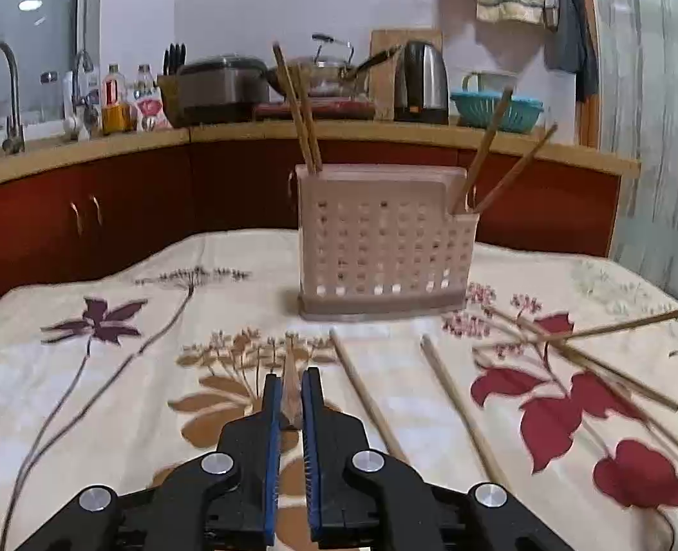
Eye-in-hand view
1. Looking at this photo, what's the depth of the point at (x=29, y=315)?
37.0 cm
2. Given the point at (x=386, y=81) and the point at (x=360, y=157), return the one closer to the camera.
The point at (x=360, y=157)
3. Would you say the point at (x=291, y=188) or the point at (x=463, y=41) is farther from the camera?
The point at (x=463, y=41)
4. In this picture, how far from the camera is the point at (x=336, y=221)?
35.9 cm
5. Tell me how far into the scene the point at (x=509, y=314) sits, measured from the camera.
42.2 cm
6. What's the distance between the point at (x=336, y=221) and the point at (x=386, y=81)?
107.8 cm
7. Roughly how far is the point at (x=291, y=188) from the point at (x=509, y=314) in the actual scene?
67.0 cm
